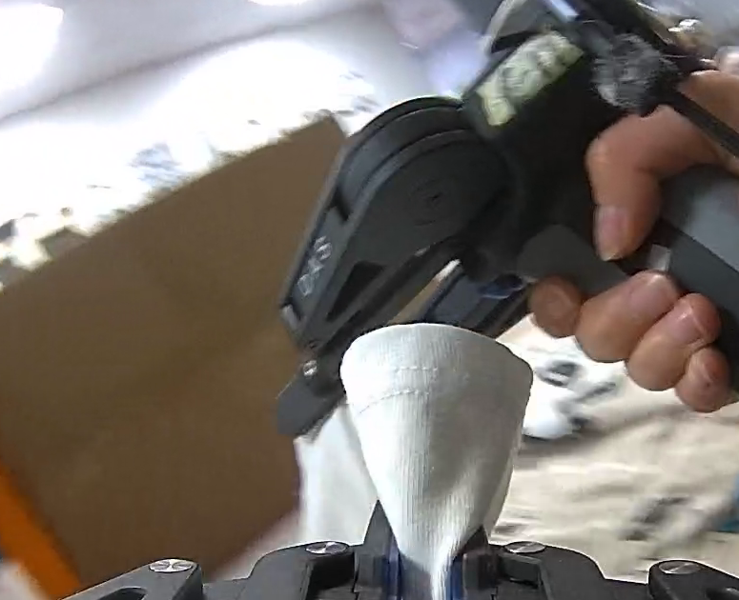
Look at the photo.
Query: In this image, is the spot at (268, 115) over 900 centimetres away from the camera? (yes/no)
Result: No
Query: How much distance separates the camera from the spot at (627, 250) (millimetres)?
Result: About 182 millimetres
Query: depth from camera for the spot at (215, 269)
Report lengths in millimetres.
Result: About 573 millimetres
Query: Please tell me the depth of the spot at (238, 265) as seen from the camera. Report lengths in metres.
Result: About 0.58 metres
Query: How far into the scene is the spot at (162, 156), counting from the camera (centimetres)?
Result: About 456 centimetres
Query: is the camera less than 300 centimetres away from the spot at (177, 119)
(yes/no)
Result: No
